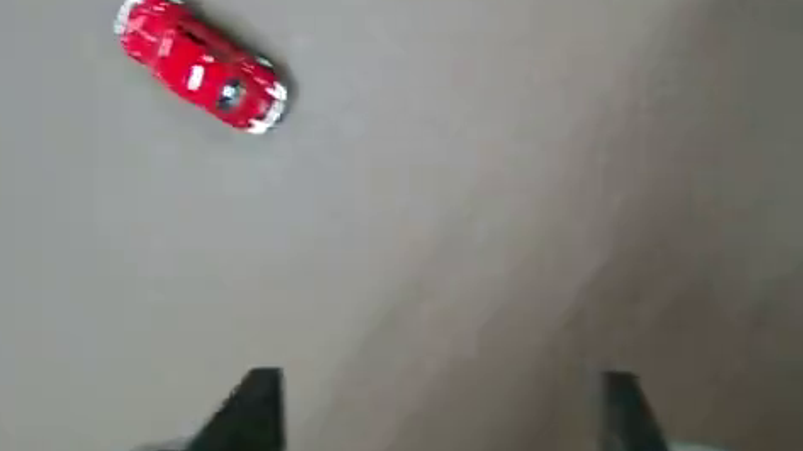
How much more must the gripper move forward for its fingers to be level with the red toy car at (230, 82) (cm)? 25.4 cm.
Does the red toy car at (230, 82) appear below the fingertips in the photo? No.
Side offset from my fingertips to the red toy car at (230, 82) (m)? 0.149 m to the left.
